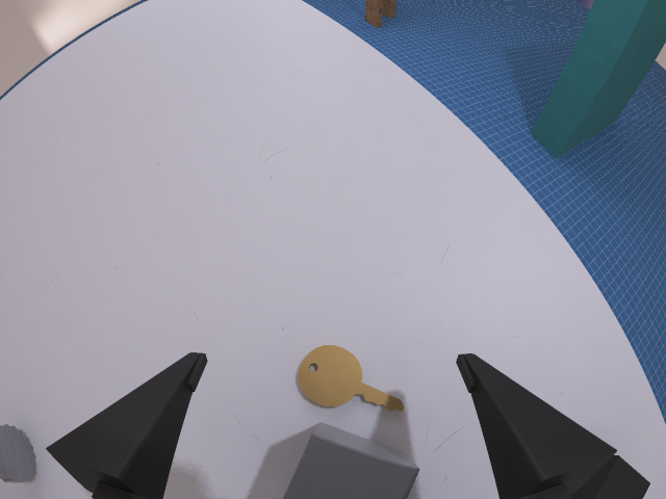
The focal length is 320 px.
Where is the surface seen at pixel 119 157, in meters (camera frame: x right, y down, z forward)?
(-0.170, -0.073, 0.209)

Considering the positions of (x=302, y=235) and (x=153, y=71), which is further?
(x=153, y=71)

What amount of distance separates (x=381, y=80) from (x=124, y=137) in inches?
8.52

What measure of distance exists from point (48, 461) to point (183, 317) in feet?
0.485

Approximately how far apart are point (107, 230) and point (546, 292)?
0.274 meters

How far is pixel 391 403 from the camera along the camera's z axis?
0.130 meters

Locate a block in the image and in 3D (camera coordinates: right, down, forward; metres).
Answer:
(608,477), at (0.125, 0.104, 0.080)

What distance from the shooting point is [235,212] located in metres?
0.178

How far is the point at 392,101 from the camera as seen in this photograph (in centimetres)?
21.3

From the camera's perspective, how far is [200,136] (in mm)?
209

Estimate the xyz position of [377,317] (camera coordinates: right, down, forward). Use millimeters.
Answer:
(21, 32, 149)

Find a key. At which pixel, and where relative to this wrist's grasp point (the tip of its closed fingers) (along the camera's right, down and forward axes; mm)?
(338,379), offset (3, 19, 30)

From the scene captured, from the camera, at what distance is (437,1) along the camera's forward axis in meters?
1.887

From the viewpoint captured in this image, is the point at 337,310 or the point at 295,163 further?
the point at 295,163

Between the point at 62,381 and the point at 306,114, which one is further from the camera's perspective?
the point at 306,114

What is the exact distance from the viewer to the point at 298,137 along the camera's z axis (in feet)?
0.659

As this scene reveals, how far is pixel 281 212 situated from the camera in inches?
6.96

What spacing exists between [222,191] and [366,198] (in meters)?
0.087

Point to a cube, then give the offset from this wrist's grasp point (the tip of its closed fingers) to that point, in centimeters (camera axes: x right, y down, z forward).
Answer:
(351, 468), offset (0.6, 3.3, -1.6)

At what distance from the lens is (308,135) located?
201 mm
